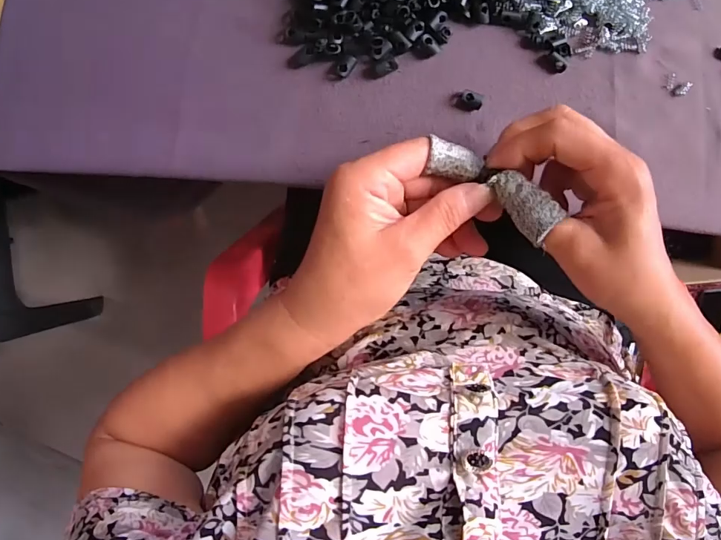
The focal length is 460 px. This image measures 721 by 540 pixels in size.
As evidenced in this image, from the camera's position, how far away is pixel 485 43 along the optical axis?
0.269 meters

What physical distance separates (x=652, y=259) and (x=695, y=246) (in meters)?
0.775

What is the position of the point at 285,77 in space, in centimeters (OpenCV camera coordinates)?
(-5.2, -13.0, 28.6)

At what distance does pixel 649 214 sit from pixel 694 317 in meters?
0.083

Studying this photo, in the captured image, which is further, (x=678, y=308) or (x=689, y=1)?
(x=689, y=1)

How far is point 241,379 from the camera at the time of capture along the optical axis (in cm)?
25.4

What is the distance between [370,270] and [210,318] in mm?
201

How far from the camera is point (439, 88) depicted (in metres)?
0.280

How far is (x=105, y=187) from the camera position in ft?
2.945

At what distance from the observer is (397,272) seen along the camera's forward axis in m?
0.223

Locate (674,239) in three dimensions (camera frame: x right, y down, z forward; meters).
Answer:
(0.629, -0.055, 0.756)

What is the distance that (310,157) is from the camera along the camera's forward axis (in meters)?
0.297

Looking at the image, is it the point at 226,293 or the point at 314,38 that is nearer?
the point at 314,38

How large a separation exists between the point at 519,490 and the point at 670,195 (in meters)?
0.247

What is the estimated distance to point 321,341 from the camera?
23.8 cm

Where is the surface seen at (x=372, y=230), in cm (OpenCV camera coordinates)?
(0.6, -1.9, 22.2)

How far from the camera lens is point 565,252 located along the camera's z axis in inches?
8.30

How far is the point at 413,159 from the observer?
22.8 centimetres

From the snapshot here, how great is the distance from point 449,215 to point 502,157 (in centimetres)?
4.1

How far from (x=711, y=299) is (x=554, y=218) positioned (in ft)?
2.547
